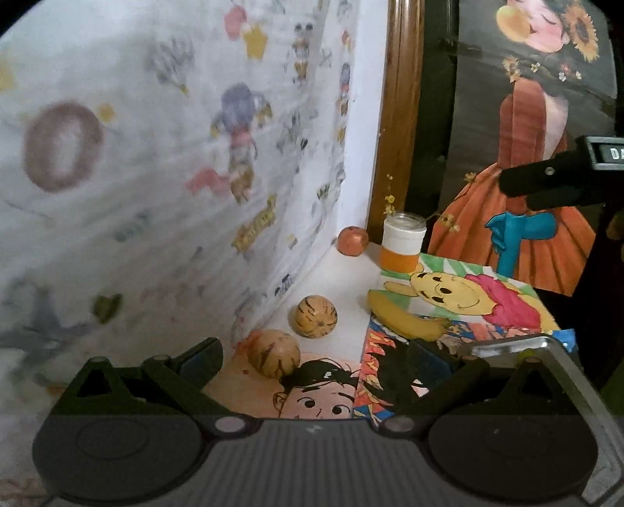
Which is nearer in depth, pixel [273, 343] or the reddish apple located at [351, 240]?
Pixel [273, 343].

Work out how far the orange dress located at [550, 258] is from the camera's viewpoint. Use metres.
Roughly 0.702 metres.

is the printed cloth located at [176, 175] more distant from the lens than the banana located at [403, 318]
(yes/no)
No.

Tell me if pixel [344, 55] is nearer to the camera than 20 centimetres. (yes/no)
No.

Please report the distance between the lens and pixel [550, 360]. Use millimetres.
Roughly 311 millimetres.

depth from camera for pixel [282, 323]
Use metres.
Roughly 0.376 metres.

